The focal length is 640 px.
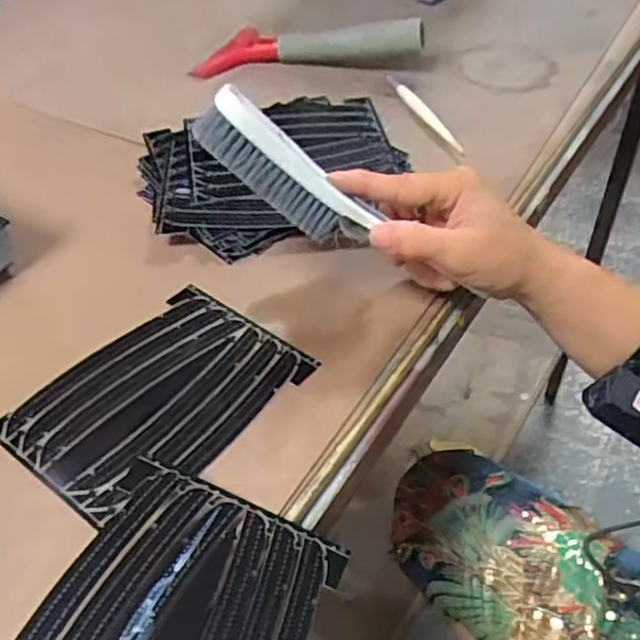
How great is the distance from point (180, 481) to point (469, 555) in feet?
1.104

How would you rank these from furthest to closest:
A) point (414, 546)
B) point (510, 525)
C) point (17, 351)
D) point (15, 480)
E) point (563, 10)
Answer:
point (563, 10)
point (414, 546)
point (510, 525)
point (17, 351)
point (15, 480)

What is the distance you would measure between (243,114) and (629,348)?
10.72 inches

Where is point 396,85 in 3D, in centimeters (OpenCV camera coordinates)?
(7.2, -20.3, 62.2)

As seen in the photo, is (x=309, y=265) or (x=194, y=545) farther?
(x=309, y=265)

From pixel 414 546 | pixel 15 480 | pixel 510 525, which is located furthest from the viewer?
pixel 414 546

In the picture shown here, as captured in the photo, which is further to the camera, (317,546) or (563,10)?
(563,10)

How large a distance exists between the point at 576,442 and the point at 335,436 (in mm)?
975

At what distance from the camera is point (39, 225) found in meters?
0.533

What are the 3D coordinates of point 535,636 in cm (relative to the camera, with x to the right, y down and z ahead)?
(18.0, 26.3, 48.2)

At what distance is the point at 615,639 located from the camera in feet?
1.449

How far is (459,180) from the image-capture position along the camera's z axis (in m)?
0.394

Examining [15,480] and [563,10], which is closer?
[15,480]

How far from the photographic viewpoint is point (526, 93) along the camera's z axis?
23.71 inches

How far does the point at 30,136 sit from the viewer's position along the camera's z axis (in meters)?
0.608

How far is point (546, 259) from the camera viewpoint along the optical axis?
1.296 ft

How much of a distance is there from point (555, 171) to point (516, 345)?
539 millimetres

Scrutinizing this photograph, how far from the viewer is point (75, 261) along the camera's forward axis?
1.642 feet

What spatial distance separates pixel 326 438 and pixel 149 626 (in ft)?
0.450

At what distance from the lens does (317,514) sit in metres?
0.345

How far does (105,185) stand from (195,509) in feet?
1.076

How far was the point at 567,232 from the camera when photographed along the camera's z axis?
1492mm

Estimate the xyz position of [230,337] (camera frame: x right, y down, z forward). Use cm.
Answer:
(-5.6, 1.4, 42.4)
